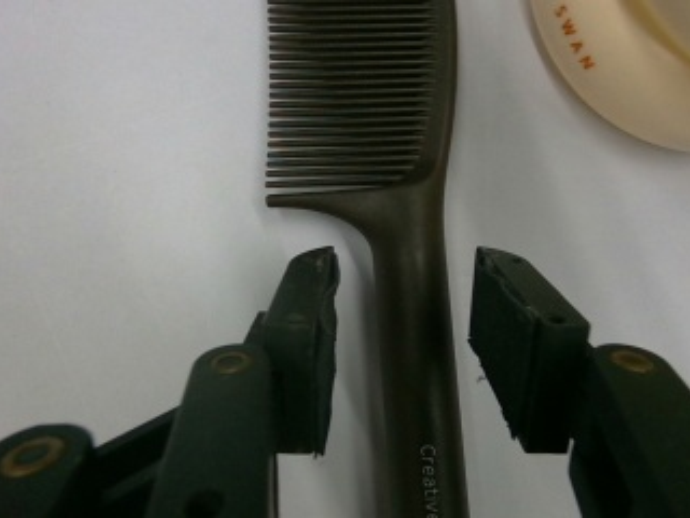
Let me know the depth of the spot at x=104, y=439.
11.7cm
how far is it the spot at x=167, y=363 to the spot at x=102, y=426
2.1cm
Give the 3D distance separating the spot at x=128, y=268 and the spot at x=93, y=346.
2.1cm
What depth would a depth sensor at the camera report for the spot at x=93, y=346?
11.9cm
